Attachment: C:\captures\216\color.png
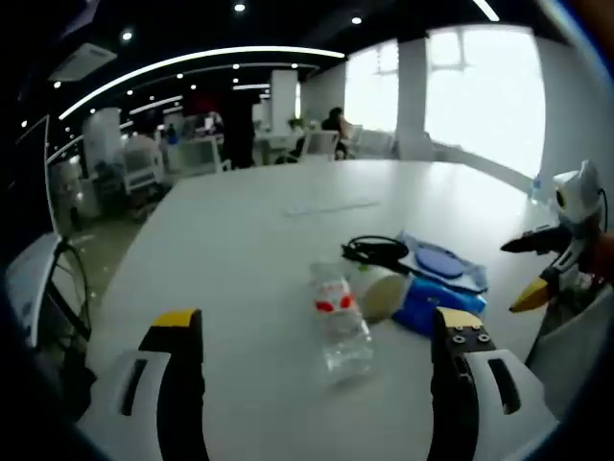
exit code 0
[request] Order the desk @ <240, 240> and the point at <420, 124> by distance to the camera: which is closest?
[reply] desk @ <240, 240>
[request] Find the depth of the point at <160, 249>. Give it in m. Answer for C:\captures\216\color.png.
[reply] 0.37
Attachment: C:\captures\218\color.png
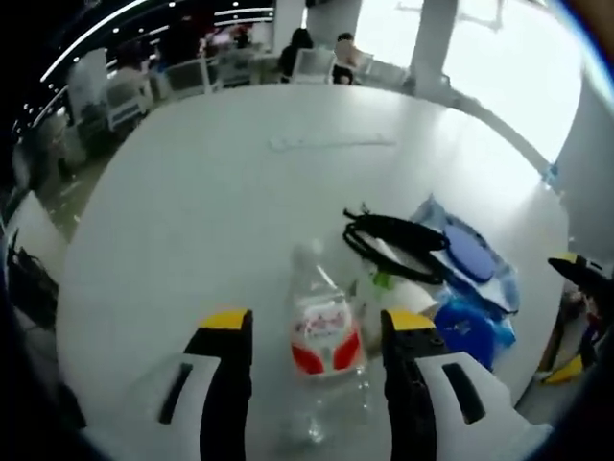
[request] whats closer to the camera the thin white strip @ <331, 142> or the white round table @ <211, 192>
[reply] white round table
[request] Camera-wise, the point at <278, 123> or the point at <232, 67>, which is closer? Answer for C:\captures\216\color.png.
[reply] point at <232, 67>
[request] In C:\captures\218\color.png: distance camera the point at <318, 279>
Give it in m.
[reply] 0.20
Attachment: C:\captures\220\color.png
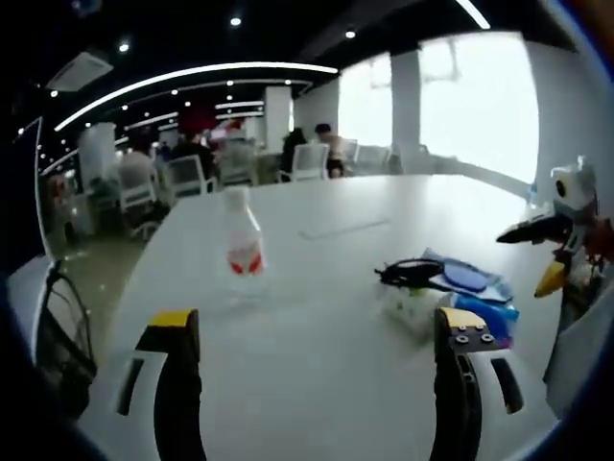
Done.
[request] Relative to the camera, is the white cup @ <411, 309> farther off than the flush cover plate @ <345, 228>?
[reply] Nope
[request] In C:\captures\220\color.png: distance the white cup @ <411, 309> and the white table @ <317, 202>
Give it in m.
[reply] 0.58
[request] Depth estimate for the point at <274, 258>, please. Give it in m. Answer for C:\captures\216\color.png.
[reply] 0.36
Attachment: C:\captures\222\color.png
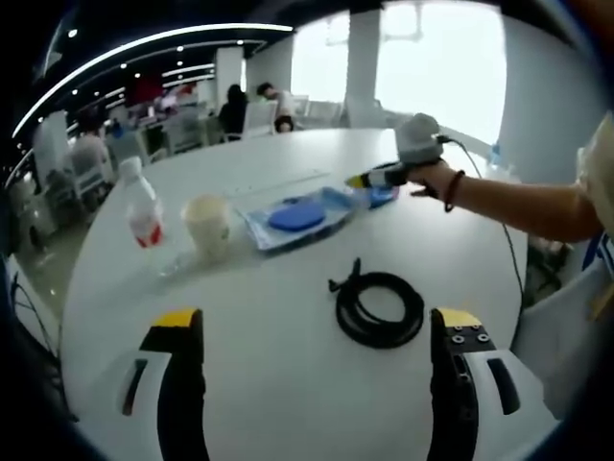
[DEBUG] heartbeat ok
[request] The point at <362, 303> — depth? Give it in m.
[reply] 0.23
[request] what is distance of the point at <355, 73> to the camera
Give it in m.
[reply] 2.34
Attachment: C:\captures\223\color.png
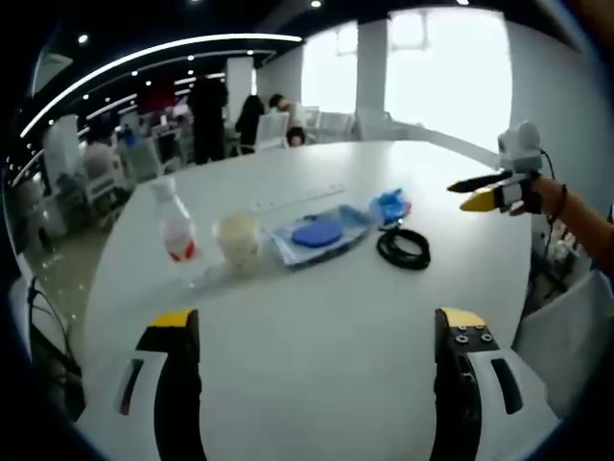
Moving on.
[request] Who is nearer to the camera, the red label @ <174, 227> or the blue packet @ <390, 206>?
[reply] red label
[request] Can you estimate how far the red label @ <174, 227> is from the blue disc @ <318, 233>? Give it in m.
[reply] 0.25
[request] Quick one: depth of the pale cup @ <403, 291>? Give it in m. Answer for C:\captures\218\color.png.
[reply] 0.13
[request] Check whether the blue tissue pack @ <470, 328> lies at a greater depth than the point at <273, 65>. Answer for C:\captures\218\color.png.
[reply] Nope
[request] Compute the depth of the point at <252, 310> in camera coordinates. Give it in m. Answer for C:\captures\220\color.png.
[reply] 0.28
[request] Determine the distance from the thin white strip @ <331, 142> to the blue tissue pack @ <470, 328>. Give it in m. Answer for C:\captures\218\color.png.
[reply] 0.38
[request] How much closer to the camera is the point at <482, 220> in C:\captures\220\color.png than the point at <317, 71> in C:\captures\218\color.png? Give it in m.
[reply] 1.03
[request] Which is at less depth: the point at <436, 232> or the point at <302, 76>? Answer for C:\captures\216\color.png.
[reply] point at <436, 232>
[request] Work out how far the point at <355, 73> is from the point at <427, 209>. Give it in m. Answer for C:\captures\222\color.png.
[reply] 2.93
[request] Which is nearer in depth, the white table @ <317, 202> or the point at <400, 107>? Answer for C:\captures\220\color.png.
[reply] white table @ <317, 202>
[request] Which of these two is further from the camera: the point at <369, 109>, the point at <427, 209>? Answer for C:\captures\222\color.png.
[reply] point at <369, 109>
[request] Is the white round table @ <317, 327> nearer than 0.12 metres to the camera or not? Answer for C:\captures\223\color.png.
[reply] Nope
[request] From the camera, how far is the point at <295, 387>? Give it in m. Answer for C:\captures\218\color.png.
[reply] 0.13
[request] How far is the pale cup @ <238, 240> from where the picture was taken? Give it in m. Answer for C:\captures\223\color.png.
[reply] 0.27
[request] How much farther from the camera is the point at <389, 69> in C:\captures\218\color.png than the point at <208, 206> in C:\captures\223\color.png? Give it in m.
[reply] 1.29
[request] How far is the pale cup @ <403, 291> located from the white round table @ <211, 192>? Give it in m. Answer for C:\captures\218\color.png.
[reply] 0.27
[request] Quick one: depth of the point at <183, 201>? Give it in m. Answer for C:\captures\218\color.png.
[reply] 0.25
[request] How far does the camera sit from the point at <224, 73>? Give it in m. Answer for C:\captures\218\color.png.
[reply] 1.90
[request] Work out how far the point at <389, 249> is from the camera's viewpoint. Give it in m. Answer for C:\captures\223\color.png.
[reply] 0.36
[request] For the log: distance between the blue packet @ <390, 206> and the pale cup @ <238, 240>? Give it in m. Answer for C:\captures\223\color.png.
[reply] 0.36
